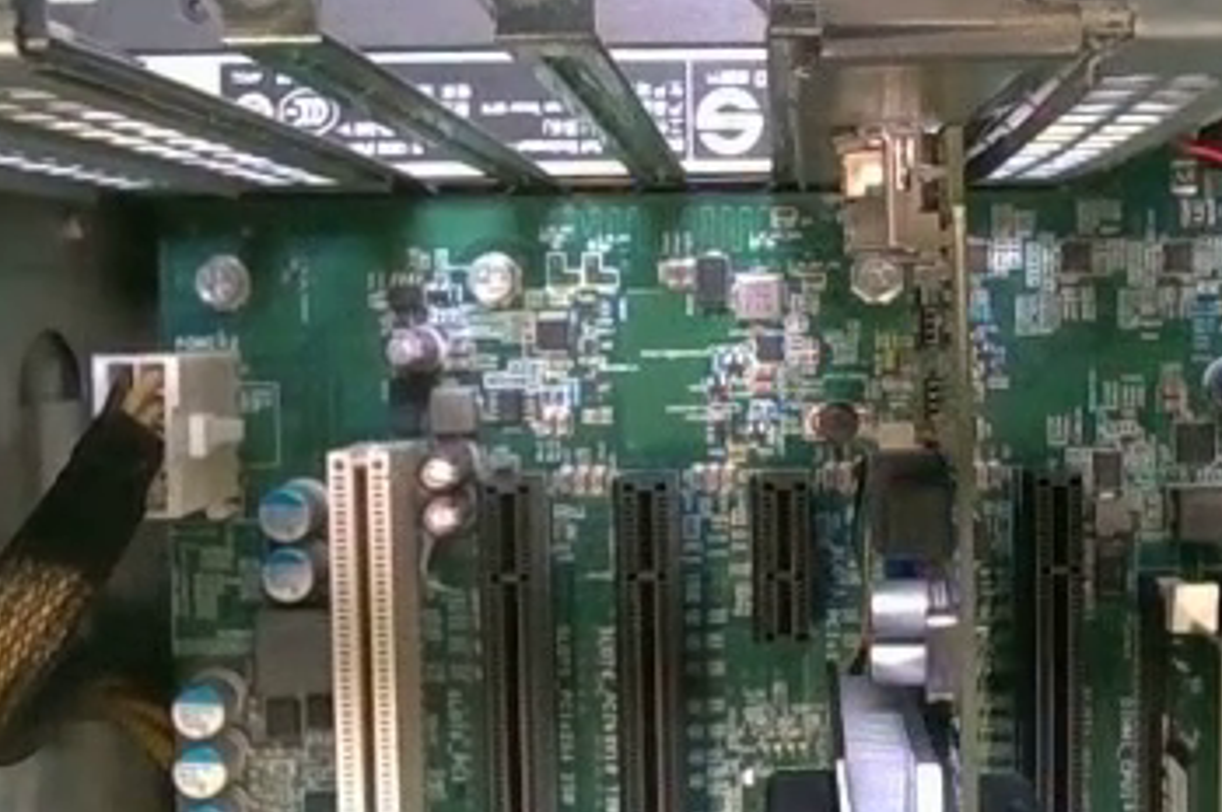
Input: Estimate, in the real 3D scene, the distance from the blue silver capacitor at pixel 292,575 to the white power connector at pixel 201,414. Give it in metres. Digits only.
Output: 0.028
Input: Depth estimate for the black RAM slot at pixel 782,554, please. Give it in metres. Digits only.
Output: 0.209
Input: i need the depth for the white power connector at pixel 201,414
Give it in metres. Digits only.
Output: 0.194
